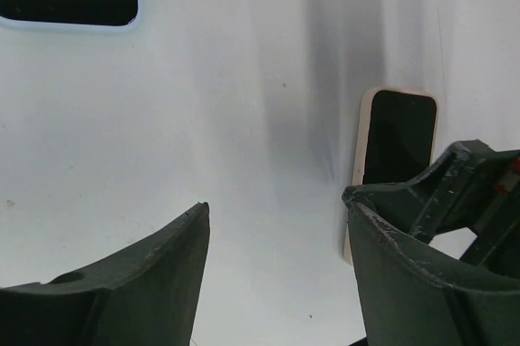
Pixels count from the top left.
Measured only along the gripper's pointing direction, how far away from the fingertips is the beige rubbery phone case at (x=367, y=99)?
Approximately 5.3 inches.

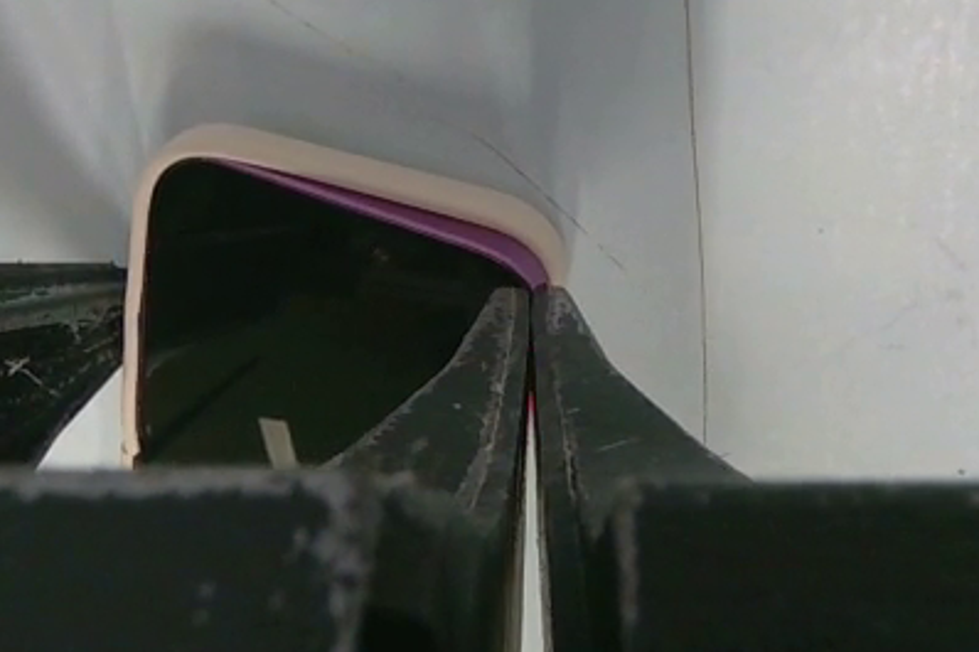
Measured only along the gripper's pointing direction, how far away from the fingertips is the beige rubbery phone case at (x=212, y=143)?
Approximately 1.3 inches.

